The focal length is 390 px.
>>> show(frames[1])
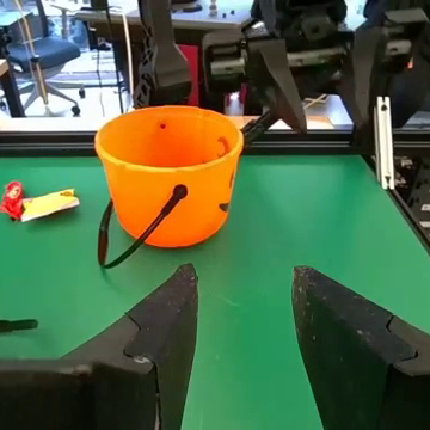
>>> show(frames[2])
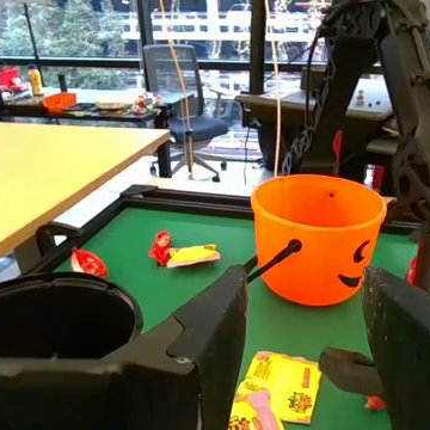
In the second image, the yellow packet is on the right.
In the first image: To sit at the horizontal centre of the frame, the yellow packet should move right.
